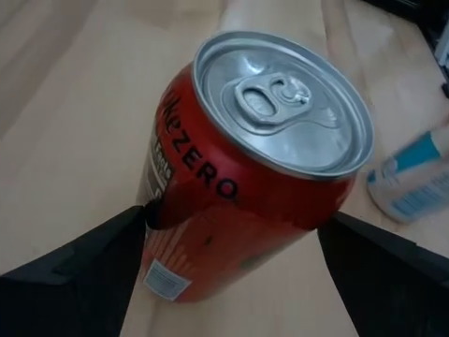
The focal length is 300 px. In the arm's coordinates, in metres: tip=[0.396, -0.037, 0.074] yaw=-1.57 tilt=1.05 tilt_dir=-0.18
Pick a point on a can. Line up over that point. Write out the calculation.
Can: at (261, 141)
Going straight down, the gripper lands at: (240, 224)
Gap right in the picture ≈ -0.011 m (as if seen from straight overhead; perspective puts the point's pixel right of the landing spot)
Gap up in the picture ≈ 0.000 m
Picture right, in the arm's axes = (cos(yaw), sin(yaw)) = (cos(-1.57), sin(-1.57)) = (0.001, -1.000)
Picture up, in the arm's axes = (-sin(yaw), cos(yaw)) = (1.000, 0.001)
Move = gap right · picture right + gap up · picture up = -0.011 · (0.001, -1.000) + 0.000 · (1.000, 0.001) = (0.000, 0.011) m
Goal = tip + move = (0.396, -0.037) + (0.000, 0.011) = (0.396, -0.026) m
Distance to move = √(0.000² + 0.011²) = 0.011 m
Already lined up (within 0.02 m)? 0.011 < 0.02, so yes
